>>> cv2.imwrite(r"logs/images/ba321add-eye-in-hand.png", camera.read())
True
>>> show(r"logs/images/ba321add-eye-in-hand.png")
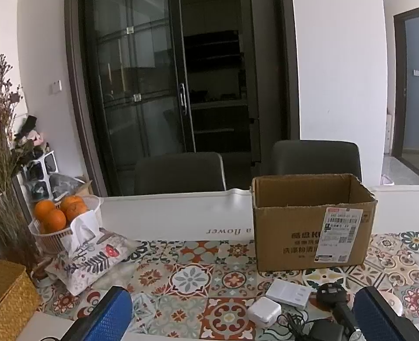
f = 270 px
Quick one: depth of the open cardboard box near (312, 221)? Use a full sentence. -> The distance from the camera to the open cardboard box near (312, 221) is 449 mm.
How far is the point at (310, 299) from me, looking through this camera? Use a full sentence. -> The camera is separated from the point at (310, 299) by 422 mm.
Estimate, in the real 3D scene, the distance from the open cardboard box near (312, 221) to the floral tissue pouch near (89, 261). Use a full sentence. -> In the real scene, the open cardboard box near (312, 221) and the floral tissue pouch near (89, 261) are separated by 484 mm, point to point.
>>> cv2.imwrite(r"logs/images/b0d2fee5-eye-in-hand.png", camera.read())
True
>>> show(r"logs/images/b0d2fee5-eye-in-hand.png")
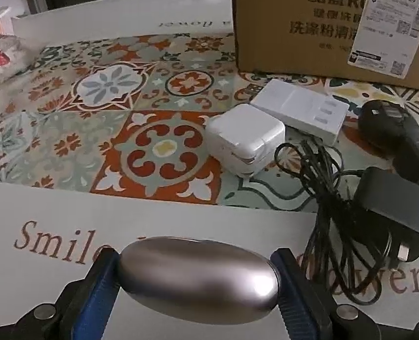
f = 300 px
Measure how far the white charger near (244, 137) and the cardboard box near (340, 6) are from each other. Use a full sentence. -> Going straight from the white charger near (244, 137) to the cardboard box near (340, 6) covers 163 mm.
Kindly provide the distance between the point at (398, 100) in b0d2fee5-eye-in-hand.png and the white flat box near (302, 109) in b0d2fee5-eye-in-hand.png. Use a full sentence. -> The actual distance between the point at (398, 100) in b0d2fee5-eye-in-hand.png and the white flat box near (302, 109) in b0d2fee5-eye-in-hand.png is close to 134 mm.
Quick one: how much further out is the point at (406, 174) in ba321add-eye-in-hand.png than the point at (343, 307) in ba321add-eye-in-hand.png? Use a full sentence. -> Relative to the point at (343, 307) in ba321add-eye-in-hand.png, the point at (406, 174) in ba321add-eye-in-hand.png is further back by 2330 mm.
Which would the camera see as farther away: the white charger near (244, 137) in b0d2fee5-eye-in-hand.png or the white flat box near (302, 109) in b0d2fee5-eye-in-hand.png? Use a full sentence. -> Out of the white charger near (244, 137) in b0d2fee5-eye-in-hand.png and the white flat box near (302, 109) in b0d2fee5-eye-in-hand.png, the one further from the camera is the white flat box.
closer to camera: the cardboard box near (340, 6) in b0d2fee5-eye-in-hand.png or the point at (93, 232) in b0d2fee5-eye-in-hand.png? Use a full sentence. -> Between the cardboard box near (340, 6) in b0d2fee5-eye-in-hand.png and the point at (93, 232) in b0d2fee5-eye-in-hand.png, the lens is nearest to the point at (93, 232) in b0d2fee5-eye-in-hand.png.
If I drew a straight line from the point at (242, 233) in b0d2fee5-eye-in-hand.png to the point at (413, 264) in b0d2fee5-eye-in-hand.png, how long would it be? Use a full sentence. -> From the point at (242, 233) in b0d2fee5-eye-in-hand.png to the point at (413, 264) in b0d2fee5-eye-in-hand.png it is 116 mm.
